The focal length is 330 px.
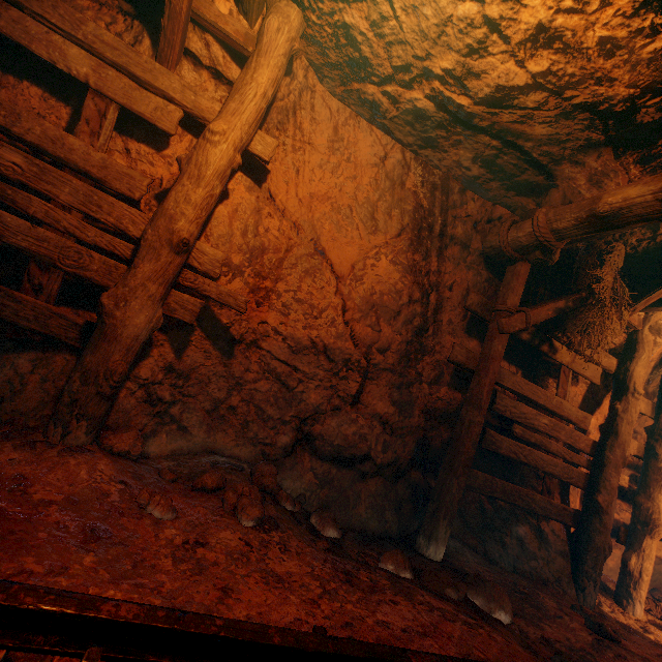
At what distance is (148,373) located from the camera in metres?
3.01

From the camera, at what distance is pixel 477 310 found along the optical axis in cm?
416

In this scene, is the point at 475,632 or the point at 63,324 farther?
the point at 63,324

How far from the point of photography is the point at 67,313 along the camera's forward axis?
269 cm

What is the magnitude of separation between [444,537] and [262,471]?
2.14 metres

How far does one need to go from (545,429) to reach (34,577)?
5.24 meters

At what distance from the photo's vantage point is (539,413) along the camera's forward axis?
14.7 feet

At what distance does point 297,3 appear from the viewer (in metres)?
3.12

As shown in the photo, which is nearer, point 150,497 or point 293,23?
point 150,497

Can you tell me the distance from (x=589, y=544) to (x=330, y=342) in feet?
14.6

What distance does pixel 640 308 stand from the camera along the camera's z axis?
457 cm

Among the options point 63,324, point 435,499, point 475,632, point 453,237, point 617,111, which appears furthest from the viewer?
point 453,237

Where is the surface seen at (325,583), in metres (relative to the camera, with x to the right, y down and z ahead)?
(-0.04, 1.65, 2.16)

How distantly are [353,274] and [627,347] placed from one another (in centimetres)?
449

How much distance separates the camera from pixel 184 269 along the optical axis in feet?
9.89

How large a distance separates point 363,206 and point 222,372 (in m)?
2.69

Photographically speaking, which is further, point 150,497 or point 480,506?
point 480,506

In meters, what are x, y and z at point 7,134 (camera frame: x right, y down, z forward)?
(-2.54, -1.54, 2.61)

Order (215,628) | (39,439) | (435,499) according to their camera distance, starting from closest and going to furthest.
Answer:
1. (215,628)
2. (39,439)
3. (435,499)

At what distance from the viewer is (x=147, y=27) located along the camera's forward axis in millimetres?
3072

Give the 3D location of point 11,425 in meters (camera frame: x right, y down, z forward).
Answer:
(-2.36, 0.70, 2.44)

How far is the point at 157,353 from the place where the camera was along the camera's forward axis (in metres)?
3.06

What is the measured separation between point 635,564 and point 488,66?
6.74 metres
